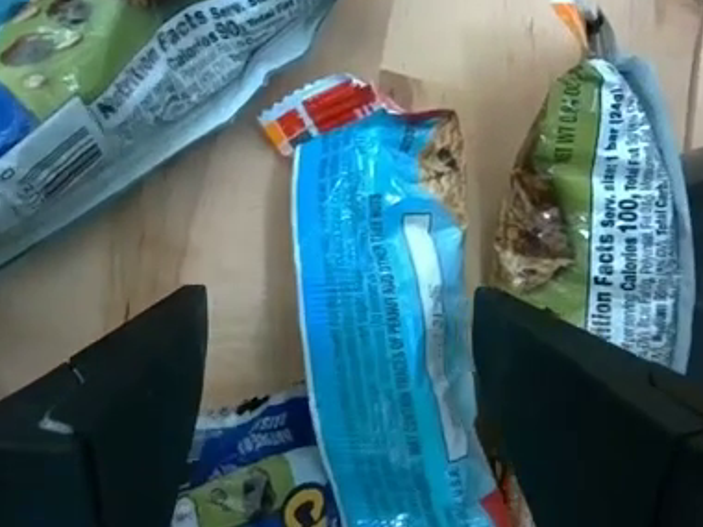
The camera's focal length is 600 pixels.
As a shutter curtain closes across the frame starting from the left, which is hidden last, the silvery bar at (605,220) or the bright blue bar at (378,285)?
the silvery bar
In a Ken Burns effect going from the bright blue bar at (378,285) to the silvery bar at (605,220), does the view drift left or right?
right
